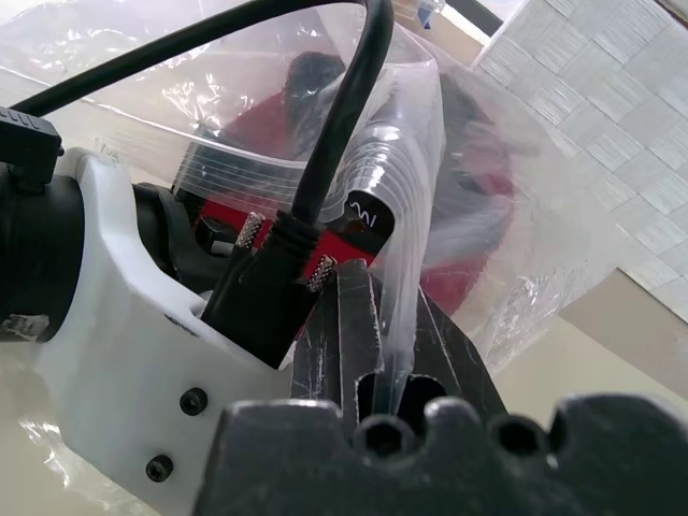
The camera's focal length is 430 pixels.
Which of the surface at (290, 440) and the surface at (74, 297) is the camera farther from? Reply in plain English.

In this photo, of the surface at (290, 440) and the surface at (74, 297), the more distant one is the surface at (74, 297).

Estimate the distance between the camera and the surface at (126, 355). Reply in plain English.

From the lens, the surface at (126, 355) is about 88 millimetres away.

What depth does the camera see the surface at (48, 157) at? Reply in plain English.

Judging by eye, the surface at (48, 157) is 95 millimetres from the camera.

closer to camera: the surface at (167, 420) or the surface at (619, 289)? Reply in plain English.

Of the surface at (167, 420) and the surface at (619, 289), nearest the camera position is the surface at (167, 420).

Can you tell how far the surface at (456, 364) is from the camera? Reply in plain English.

The estimated depth of the surface at (456, 364) from the camera is 69 millimetres.

